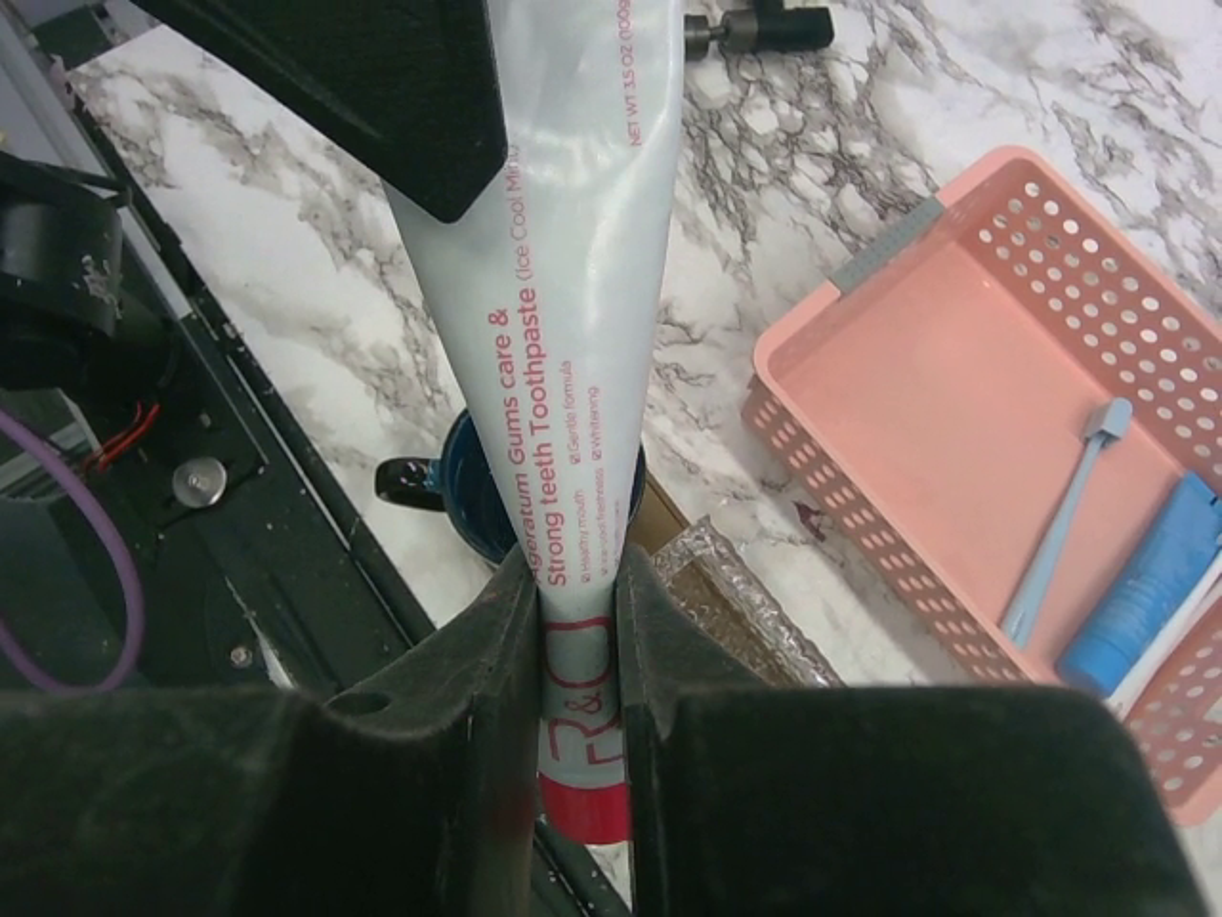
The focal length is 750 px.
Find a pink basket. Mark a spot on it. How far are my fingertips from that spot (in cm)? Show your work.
Where the fingertips would meet: pixel (587, 562), depth ≈ 14.9 cm
Pink basket: pixel (927, 390), depth ≈ 45.8 cm
Forward = object depth - fingertip depth = 45.8 - 14.9 = 30.9 cm
Right of the fingertips ≈ 19.6 cm
Down from the fingertips ≈ -6.4 cm
Total distance = sqrt(forward^2 + right^2 + down^2) = sqrt(30.9^2 + 19.6^2 + (-6.4)^2) = 37.1 cm
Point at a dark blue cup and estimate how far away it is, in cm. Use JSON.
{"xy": [451, 486], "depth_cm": 32.3}
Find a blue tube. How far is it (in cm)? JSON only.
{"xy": [1177, 549], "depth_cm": 42.0}
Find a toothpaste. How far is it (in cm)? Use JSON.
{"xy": [541, 285], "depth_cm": 10.5}
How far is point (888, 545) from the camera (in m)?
0.383
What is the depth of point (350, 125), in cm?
8.6
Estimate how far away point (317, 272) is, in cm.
46.3
